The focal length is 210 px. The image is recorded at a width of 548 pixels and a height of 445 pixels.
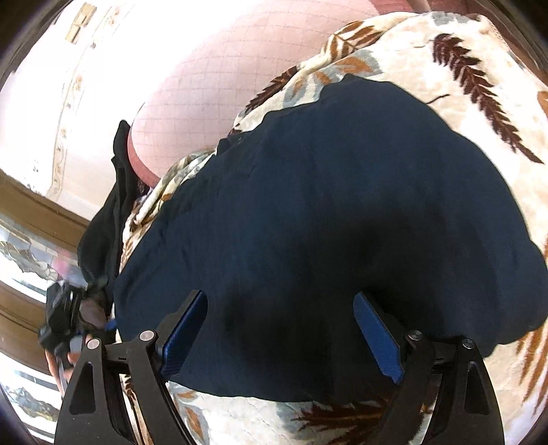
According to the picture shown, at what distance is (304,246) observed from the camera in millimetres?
133

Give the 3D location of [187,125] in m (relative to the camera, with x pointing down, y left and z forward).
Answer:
(-0.231, 0.191, 0.375)

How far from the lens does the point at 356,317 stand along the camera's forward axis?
0.103 m

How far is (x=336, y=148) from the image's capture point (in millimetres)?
139

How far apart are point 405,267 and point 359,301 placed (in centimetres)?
3.0

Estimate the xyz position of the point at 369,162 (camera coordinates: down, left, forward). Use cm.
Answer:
(-4.6, -5.8, 12.0)

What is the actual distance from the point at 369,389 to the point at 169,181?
512 mm

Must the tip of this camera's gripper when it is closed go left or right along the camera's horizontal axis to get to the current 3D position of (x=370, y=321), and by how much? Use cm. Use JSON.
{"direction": "right", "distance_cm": 4.2}

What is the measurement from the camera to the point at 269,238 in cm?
15.0

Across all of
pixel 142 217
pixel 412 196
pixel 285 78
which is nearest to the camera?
pixel 412 196

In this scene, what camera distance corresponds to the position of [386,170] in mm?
111

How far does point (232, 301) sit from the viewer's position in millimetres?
149

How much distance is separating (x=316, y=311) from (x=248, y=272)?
0.058 meters

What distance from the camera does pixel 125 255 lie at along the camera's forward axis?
497 millimetres

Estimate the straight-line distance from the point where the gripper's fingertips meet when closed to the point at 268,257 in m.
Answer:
0.027

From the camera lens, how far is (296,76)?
0.889 ft

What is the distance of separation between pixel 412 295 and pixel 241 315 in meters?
0.111

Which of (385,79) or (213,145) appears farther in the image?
(213,145)

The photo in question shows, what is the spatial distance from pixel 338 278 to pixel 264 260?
5.4 centimetres

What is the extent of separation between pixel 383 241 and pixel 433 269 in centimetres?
3.3

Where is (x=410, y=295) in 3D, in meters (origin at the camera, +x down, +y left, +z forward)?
(0.031, -0.068, 0.090)

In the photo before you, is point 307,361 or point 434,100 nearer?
point 307,361

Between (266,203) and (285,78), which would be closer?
(266,203)

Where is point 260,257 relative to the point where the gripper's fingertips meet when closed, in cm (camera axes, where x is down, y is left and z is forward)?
(-2.0, 1.4, 2.0)

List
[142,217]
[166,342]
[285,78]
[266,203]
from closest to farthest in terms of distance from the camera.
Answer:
1. [166,342]
2. [266,203]
3. [285,78]
4. [142,217]

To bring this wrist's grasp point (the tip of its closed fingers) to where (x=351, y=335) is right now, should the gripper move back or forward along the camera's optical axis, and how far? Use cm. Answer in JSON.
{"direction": "back", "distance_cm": 2.8}

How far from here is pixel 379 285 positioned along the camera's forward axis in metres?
0.103
